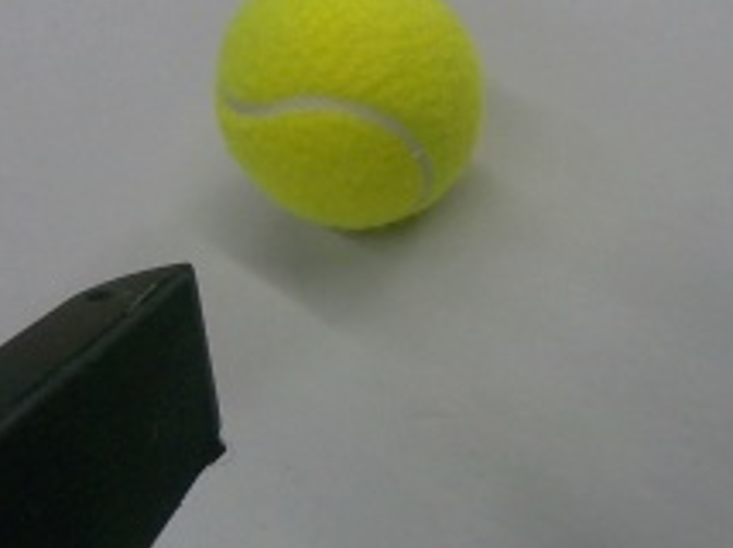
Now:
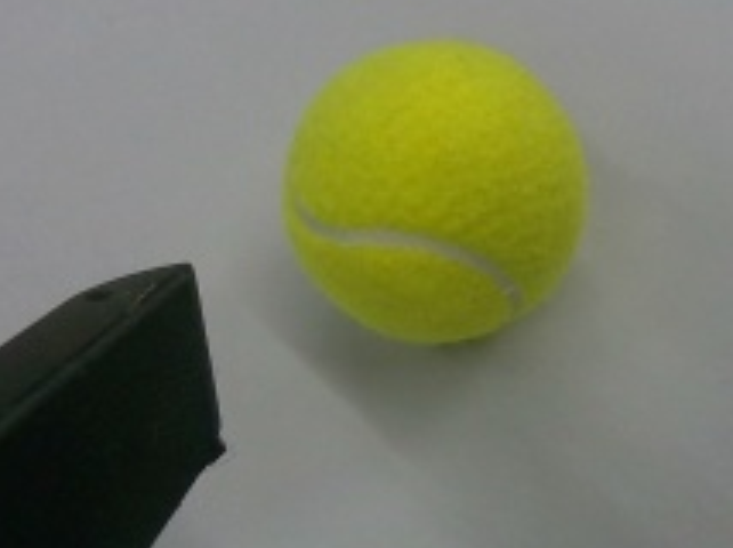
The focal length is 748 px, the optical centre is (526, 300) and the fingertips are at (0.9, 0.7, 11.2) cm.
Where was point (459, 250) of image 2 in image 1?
[368, 110]
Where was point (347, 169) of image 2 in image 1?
[267, 49]
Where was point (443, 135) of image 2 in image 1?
[347, 12]
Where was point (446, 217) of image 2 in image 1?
[354, 79]
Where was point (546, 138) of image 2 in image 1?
[438, 23]
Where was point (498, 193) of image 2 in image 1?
[398, 59]
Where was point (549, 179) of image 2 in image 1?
[443, 54]
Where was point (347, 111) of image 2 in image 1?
[264, 6]
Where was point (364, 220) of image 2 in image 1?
[284, 90]
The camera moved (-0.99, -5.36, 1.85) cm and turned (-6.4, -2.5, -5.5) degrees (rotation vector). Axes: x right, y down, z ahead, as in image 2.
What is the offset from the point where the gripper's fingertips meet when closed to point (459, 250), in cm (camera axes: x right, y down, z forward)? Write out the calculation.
Same point in image 1: (368, 110)
Lens distortion: small
With the camera's turn undone = (368, 110) rotated by (6.4, 2.5, 5.5) degrees = (420, 7)
Shift in y = 7 - 250 = -243 px
Pixels from centre = 7 - 300 = -293 px
Depth = (focal length * move down - pixels from centre * move ahead) / shift = (748 * (-5.36) - (-293) * 1.85) / (-243) = (-4009.28 - (-542.05)) / (-243) = -3467.23 / (-243) = 14.3 cm
Right of the camera = (x - centre x) * depth / focal length = (459 - 526) * 14.3 / 748 = -1.3 cm
Down from the camera = (y - centre y) * depth / focal length = (250 - 300) * 14.3 / 748 = -1.0 cm
From the fingertips = (right, down, depth) - fingertips = (-1.3, -1.0, 14.3) - (0.9, 0.7, 11.2) = (-2.2, -1.7, 3.1) cm
Would closing now pinch that exact spot? no
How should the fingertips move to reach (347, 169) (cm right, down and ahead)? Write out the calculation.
Same point in image 1: (267, 49)
Lens distortion: small
With the camera's turn undone = (267, 49) rotated by (6.4, 2.5, 5.5) degrees = (322, -67)
Shift in y = -67 - 169 = -236 px
Pixels from centre = -67 - 300 = -367 px
Depth = (focal length * move down - pixels from centre * move ahead) / shift = (748 * (-5.36) - (-367) * 1.85) / (-236) = (-4009.28 - (-678.95)) / (-236) = -3330.33 / (-236) = 14.1 cm
Right of the camera = (x - centre x) * depth / focal length = (347 - 526) * 14.1 / 748 = -3.4 cm
Down from the camera = (y - centre y) * depth / focal length = (169 - 300) * 14.1 / 748 = -2.5 cm
From the fingertips = (right, down, depth) - fingertips = (-3.4, -2.5, 14.1) - (0.9, 0.7, 11.2) = (-4.3, -3.2, 2.9) cm
Would closing now pinch that exact spot? no
